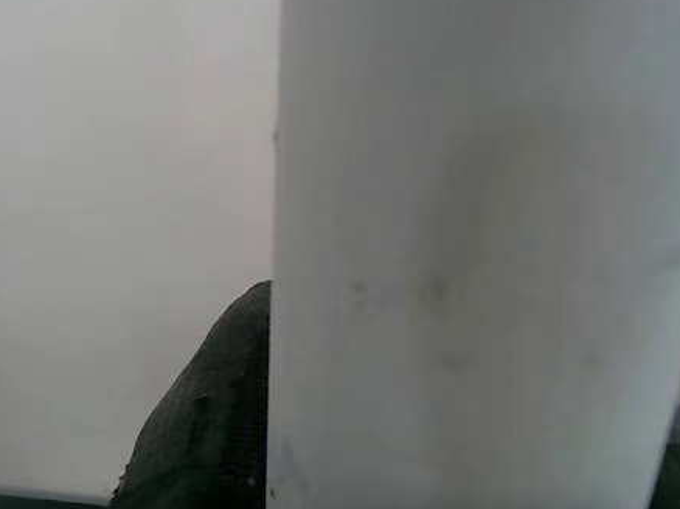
Q1. Q: distance between the point at <362, 151> and the point at <449, 252> in cm?
A1. 1.2 cm

Q2. Tell me the distance from the viewpoint to the point at <519, 211>. Measure in cm.
A2. 5.7 cm

Q3. Say whether the point at <362, 151> is located less than 10 cm from the camera that shot this.
A3. Yes

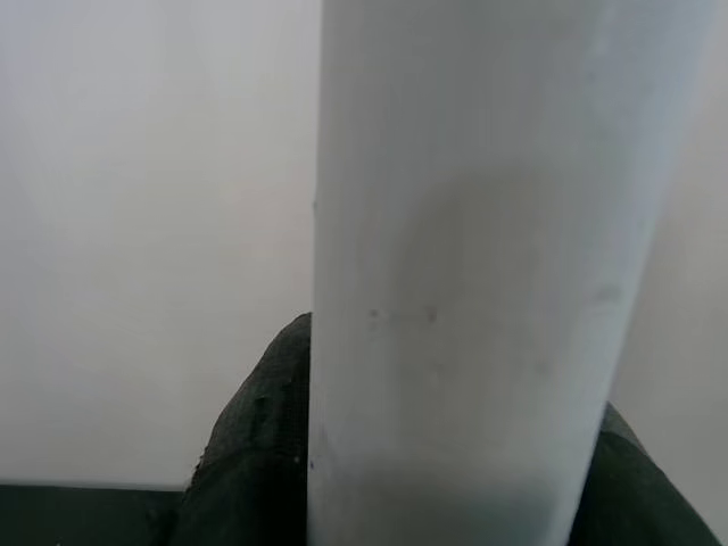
Q4. Q: distance between the point at <420, 449> and the point at <562, 496> in cm?
A4. 2.2 cm

Q5. Tell me the distance from the viewpoint to the point at <562, 496>. Measure in cm.
A5. 6.2 cm

Q6. Say whether the point at <253, 391> is located less than 10 cm from the camera that shot this.
A6. Yes

